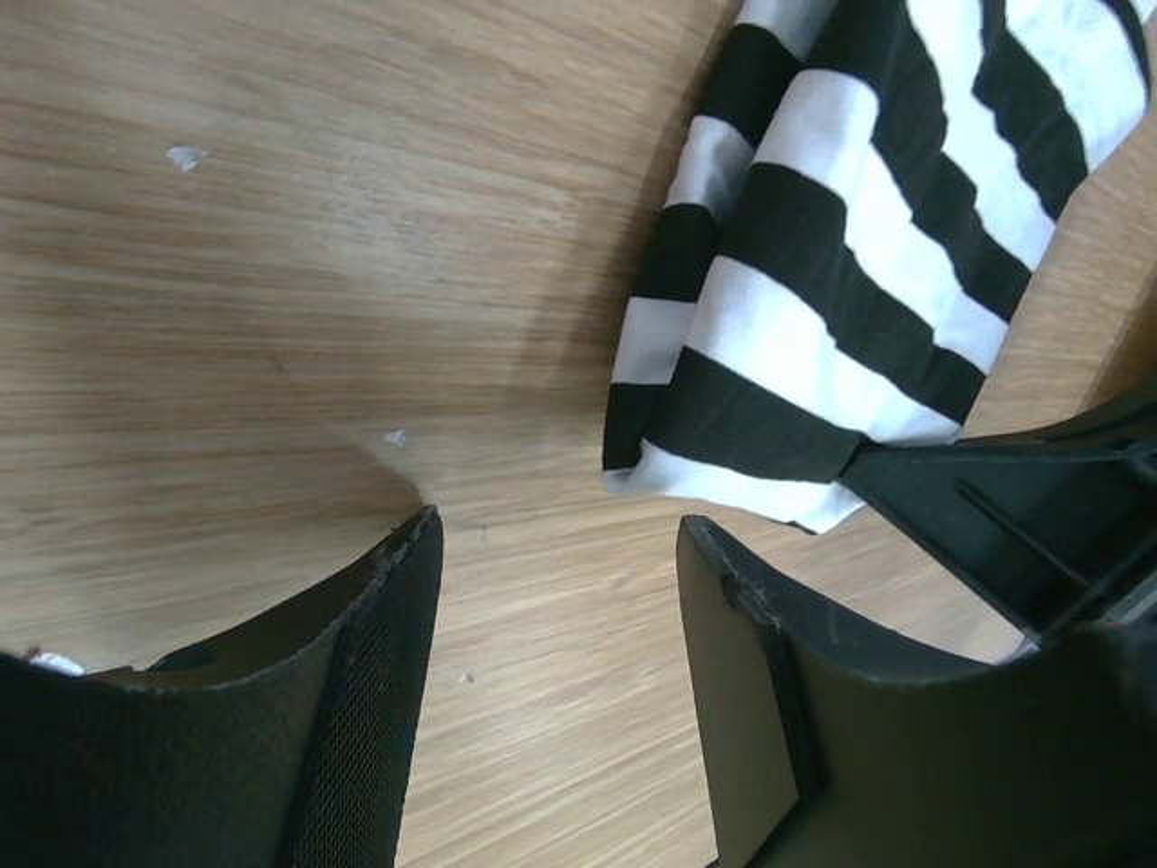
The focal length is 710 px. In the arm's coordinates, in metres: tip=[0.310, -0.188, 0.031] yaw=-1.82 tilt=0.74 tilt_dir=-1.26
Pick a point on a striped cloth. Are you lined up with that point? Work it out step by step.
Striped cloth: pixel (886, 158)
Spot straight below the gripper: (510, 483)
Gap right in the picture ≈ 0.096 m
Gap up in the picture ≈ 0.066 m
Picture right, in the arm's axes = (cos(yaw), sin(yaw)) = (cos(-1.82), sin(-1.82)) = (-0.247, -0.969)
Picture up, in the arm's axes = (-sin(yaw), cos(yaw)) = (0.969, -0.247)
Move = gap right · picture right + gap up · picture up = 0.096 · (-0.247, -0.969) + 0.066 · (0.969, -0.247) = (0.040, -0.109) m
Target = tip + move = (0.310, -0.188) + (0.040, -0.109) = (0.350, -0.297) m
Distance to move = √(0.040² + (-0.109)²) = 0.116 m
Lined up (within 0.02 m)? 0.116 ≥ 0.02, so no
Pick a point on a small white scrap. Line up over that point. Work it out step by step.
Small white scrap: pixel (187, 158)
Spot straight below the gripper: (510, 483)
Gap right in the picture ≈ -0.051 m
Gap up in the picture ≈ 0.075 m
Picture right, in the arm's axes = (cos(yaw), sin(yaw)) = (cos(-1.82), sin(-1.82)) = (-0.247, -0.969)
Picture up, in the arm's axes = (-sin(yaw), cos(yaw)) = (0.969, -0.247)
Move = gap right · picture right + gap up · picture up = -0.051 · (-0.247, -0.969) + 0.075 · (0.969, -0.247) = (0.085, 0.031) m
Target = tip + move = (0.310, -0.188) + (0.085, 0.031) = (0.395, -0.157) m
Distance to move = √(0.085² + 0.031²) = 0.090 m
Lined up before the move (within 0.02 m)? 0.090 ≥ 0.02, so no
